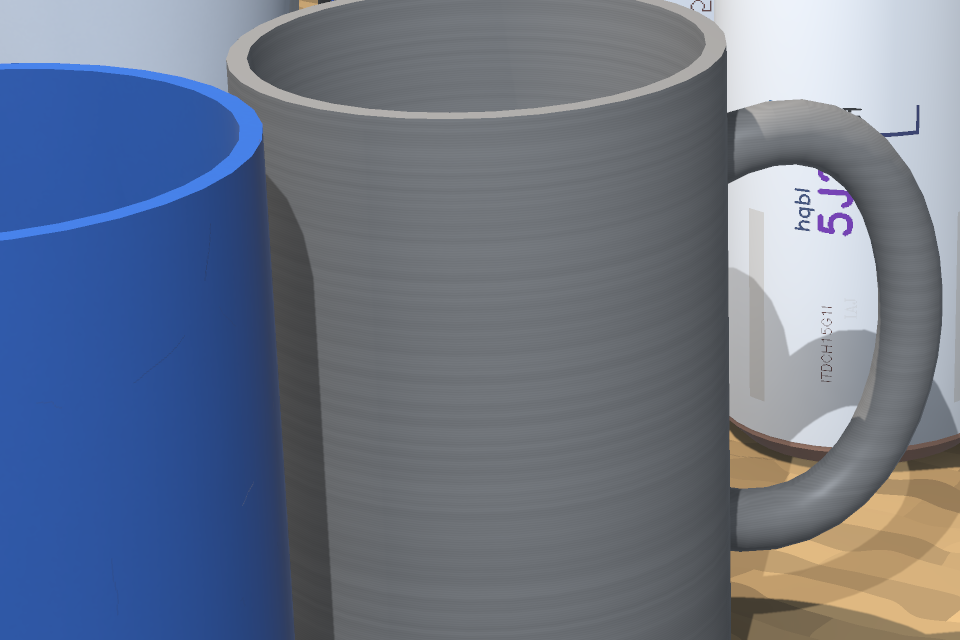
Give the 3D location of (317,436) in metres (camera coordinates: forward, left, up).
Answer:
(0.441, 0.023, -0.017)

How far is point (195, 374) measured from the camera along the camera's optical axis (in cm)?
38.1

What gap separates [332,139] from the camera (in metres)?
0.422

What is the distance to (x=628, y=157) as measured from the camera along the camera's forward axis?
16.65 inches

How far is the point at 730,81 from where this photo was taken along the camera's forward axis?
0.554 metres

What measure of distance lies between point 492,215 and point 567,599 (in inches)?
2.36

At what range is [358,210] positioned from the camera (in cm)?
42.3

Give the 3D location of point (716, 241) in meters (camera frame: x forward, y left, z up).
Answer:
(0.445, -0.034, 0.011)

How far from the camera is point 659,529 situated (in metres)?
0.446

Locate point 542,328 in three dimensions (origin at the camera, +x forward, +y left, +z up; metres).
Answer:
(0.426, -0.009, -0.001)

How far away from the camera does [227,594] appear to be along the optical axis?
0.394m

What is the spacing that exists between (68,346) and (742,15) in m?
0.211

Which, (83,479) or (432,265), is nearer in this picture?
(83,479)

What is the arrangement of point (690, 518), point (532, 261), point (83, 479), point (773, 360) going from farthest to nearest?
point (773, 360) > point (690, 518) > point (532, 261) > point (83, 479)

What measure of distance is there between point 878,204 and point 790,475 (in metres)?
0.106

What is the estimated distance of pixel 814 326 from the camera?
55.6 cm

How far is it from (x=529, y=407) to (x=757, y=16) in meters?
0.137

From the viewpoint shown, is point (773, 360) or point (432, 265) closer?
point (432, 265)

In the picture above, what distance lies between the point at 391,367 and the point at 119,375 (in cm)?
6.6

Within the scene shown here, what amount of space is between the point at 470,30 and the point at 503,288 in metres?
0.072

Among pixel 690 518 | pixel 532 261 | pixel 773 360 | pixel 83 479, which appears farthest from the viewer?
pixel 773 360

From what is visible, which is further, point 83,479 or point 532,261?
point 532,261

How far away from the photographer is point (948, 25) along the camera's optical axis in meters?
0.537
